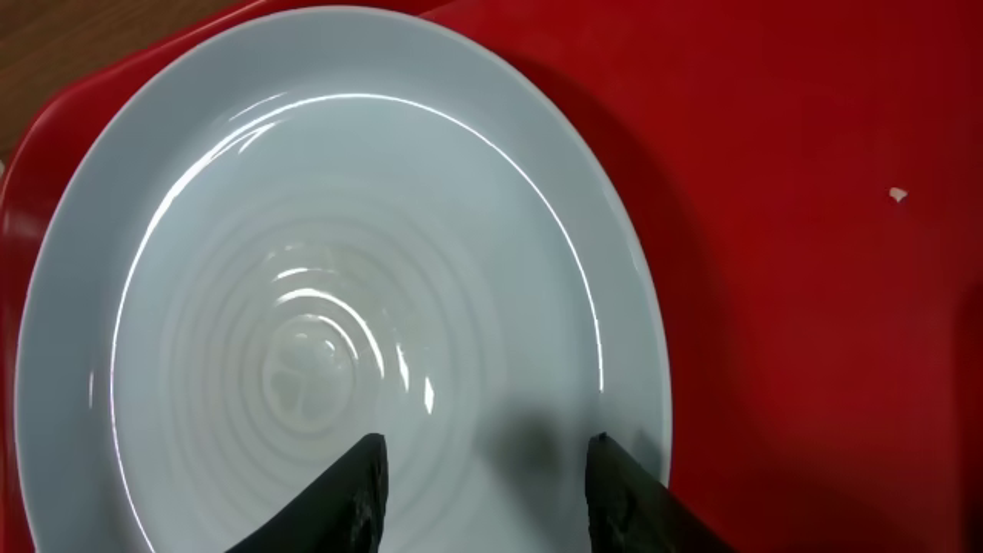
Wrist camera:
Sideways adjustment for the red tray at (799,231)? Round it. right 7 cm
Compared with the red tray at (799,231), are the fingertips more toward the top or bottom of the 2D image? bottom
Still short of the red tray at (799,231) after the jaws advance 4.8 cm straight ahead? nope
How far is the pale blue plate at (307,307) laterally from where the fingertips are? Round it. left 5 cm
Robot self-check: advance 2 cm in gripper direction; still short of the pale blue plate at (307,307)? yep
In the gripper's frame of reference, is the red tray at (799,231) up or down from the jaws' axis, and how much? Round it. up 4 cm
